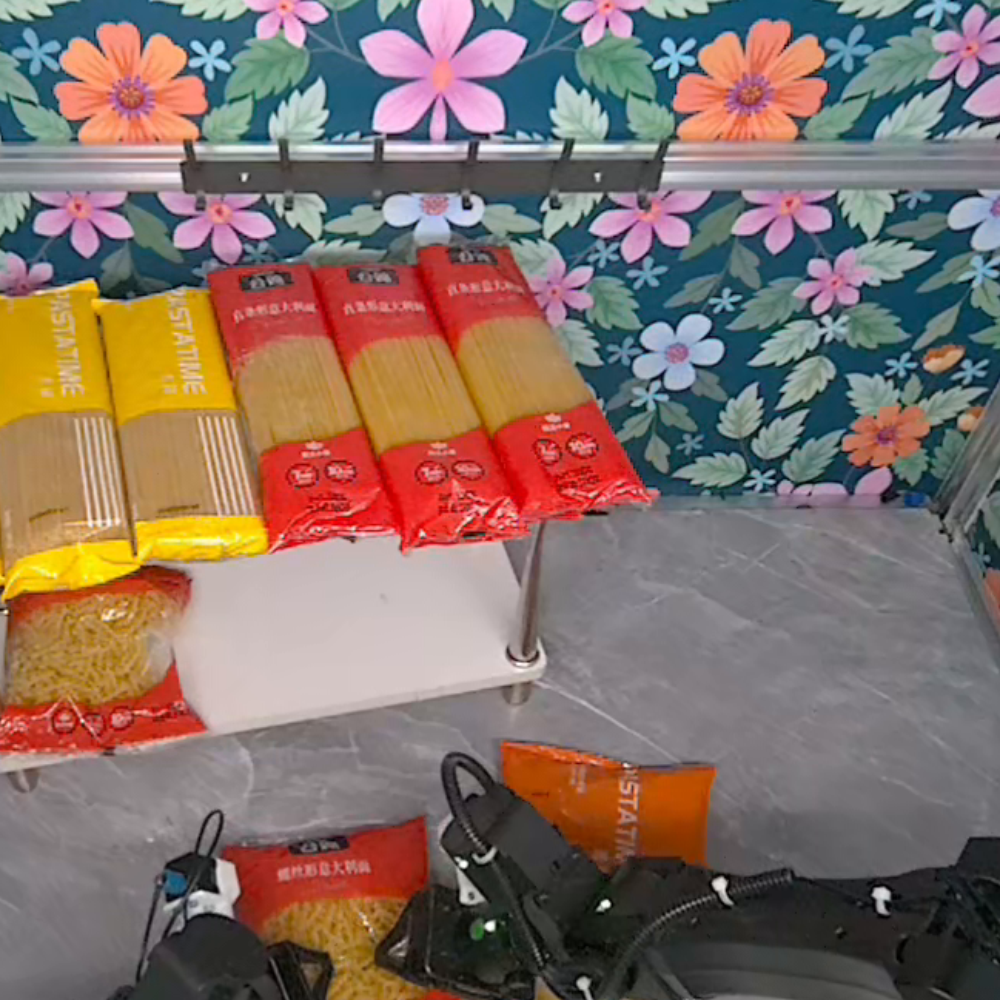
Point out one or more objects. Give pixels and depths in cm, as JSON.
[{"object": "black hook rail", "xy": [282, 177], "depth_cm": 93.6}, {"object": "white two-tier shelf", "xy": [275, 640], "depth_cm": 102.4}]
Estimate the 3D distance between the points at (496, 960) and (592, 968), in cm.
11.7
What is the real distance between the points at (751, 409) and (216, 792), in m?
0.675
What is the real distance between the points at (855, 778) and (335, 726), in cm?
47.6
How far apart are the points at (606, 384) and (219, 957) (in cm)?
73.2
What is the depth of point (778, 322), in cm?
109.0
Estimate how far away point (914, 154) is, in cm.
95.5
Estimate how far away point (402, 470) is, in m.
0.737
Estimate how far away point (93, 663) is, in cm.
97.6
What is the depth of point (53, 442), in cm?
75.7
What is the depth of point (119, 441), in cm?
77.0
